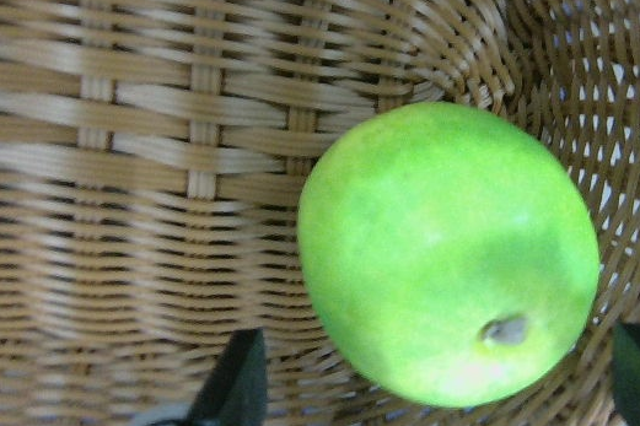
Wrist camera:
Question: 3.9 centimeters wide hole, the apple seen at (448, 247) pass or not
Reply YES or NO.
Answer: NO

